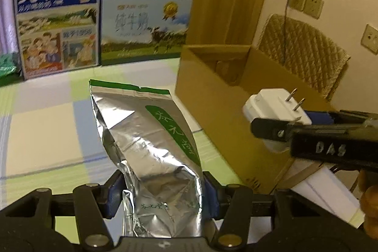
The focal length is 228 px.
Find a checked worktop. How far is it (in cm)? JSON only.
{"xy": [44, 132], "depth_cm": 40.4}
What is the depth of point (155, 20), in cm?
60.4
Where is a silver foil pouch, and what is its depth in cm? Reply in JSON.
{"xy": [156, 150], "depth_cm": 13.5}
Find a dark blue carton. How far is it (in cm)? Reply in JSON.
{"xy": [57, 23], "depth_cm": 48.3}
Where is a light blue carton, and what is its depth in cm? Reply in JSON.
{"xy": [144, 26], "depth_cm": 60.0}
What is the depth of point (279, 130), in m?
0.170
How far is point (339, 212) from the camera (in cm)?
32.2
